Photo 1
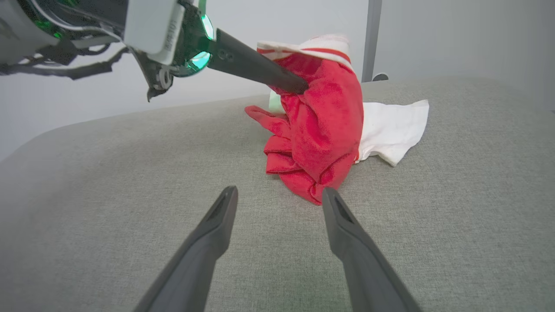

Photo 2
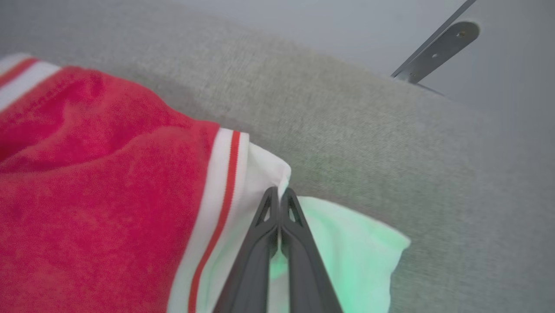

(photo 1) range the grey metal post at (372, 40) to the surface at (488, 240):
20.2in
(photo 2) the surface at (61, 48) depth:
5.1in
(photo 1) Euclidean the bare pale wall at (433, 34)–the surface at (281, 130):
21.7in
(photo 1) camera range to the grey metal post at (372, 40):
20.9in
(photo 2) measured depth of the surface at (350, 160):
5.6in
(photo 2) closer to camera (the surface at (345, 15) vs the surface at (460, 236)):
the surface at (460, 236)
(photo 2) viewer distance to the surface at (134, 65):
5.3in
